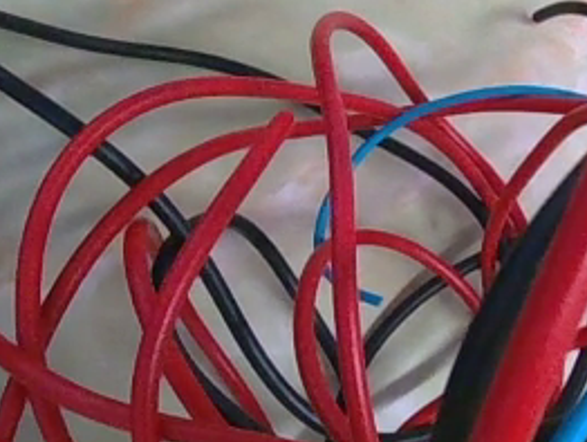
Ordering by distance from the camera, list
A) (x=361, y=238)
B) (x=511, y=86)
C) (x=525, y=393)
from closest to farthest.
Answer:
(x=525, y=393)
(x=361, y=238)
(x=511, y=86)

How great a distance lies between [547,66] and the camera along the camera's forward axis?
218 mm

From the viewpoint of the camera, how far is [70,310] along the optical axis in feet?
0.570

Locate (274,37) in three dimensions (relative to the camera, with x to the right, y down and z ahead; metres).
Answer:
(-0.004, -0.042, 0.203)

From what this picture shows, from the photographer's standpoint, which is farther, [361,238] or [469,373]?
[361,238]

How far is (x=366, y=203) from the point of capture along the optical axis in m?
0.195

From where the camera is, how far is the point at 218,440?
12.4 centimetres

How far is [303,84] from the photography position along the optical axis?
0.184 m

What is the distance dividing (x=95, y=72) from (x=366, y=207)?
63mm

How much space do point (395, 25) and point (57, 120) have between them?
0.272 feet

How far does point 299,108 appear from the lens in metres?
0.197

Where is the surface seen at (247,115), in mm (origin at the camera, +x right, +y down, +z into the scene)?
(-9, -23, 194)

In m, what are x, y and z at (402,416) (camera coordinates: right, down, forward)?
(0.023, 0.040, 0.181)

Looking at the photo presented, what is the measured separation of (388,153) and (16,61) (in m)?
0.080

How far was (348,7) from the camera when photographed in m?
0.210

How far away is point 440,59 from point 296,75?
0.037 metres

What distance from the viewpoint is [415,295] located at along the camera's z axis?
0.619 ft

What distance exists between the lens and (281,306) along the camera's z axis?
0.599 feet

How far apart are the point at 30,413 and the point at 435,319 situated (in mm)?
82

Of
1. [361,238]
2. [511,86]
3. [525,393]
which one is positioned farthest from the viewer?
[511,86]

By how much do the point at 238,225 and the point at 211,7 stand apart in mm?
52

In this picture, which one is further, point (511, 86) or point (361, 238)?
point (511, 86)

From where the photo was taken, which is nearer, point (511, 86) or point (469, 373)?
point (469, 373)
